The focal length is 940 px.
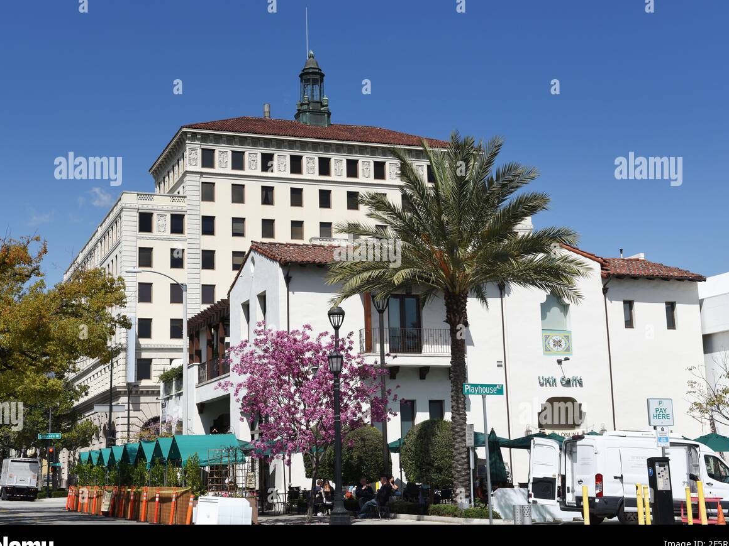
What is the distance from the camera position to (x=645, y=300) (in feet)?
131

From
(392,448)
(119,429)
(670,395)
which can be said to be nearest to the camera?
(392,448)

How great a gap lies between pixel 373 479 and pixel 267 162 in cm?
4652

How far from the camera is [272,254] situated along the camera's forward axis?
119ft

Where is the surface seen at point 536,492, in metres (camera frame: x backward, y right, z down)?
(-26.47, 4.82, 6.17)

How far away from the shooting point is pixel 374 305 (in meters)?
35.8

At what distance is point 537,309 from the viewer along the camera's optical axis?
3853 centimetres

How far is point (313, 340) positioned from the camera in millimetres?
34957

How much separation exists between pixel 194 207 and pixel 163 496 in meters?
49.7

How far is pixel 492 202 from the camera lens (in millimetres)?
27677

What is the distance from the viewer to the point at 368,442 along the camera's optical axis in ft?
107

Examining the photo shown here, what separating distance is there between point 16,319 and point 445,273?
12520 mm

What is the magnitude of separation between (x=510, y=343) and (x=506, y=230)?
1126 centimetres

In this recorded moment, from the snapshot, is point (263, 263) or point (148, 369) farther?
point (148, 369)

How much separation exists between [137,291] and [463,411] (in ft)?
162

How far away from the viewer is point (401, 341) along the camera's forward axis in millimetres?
36290

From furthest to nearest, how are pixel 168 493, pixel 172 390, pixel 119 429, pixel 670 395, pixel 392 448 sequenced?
1. pixel 119 429
2. pixel 172 390
3. pixel 670 395
4. pixel 392 448
5. pixel 168 493

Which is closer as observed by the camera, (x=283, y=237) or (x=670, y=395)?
(x=670, y=395)

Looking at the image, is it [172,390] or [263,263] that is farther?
[172,390]

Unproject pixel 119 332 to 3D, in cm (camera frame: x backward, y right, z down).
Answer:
(-7340, -1901, 459)

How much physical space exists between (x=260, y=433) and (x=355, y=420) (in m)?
6.83

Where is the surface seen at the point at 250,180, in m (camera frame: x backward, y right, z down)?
(-75.15, -9.05, -7.35)

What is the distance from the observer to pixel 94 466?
44.2 m
